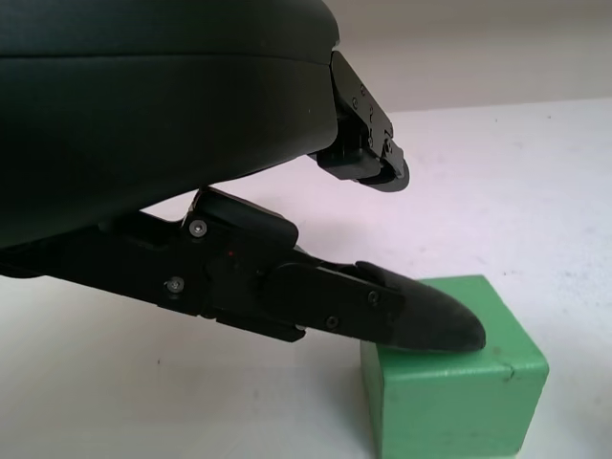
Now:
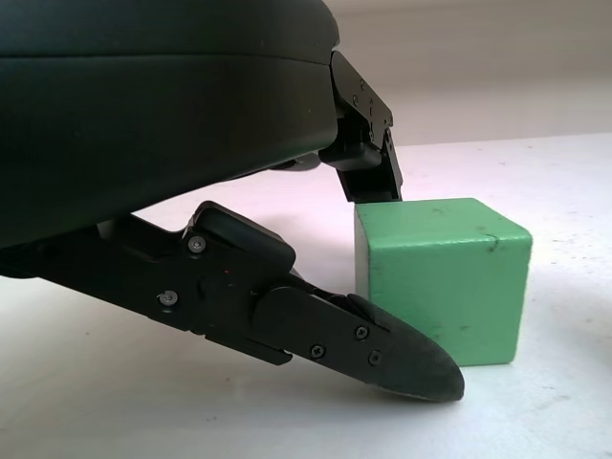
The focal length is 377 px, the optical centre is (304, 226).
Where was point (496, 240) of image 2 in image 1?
[513, 370]
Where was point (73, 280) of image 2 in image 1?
on the gripper
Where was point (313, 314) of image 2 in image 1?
on the gripper
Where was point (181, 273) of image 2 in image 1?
on the gripper
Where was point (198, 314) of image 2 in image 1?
on the gripper
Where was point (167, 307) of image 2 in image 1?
on the gripper
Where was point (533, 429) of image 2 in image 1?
out of view
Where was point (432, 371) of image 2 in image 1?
on the gripper
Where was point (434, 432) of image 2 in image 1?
out of view
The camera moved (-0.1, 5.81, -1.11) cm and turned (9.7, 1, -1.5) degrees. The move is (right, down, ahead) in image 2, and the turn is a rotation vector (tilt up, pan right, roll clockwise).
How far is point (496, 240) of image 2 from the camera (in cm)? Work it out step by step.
Same point in image 1: (513, 370)
Lens distortion: small
Without the rotation = (513, 370) rotated by (-9.7, -1, 1.5) degrees = (517, 453)
Disparity in y = 453 - 240 = 213 px
Pixels from centre = 453 - 226 = 227 px
Depth = (focal length × move down - pixels from centre × move ahead) / disparity = (377 × 5.81 - 227 × (-1.11)) / 213 = (2190.37 - (-251.97)) / 213 = 2442.34 / 213 = 11.5 cm
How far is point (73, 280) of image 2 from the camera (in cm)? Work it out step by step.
Same point in image 1: it moves with the camera, so can't triangulate
Estimated depth ≈ 7.2 cm
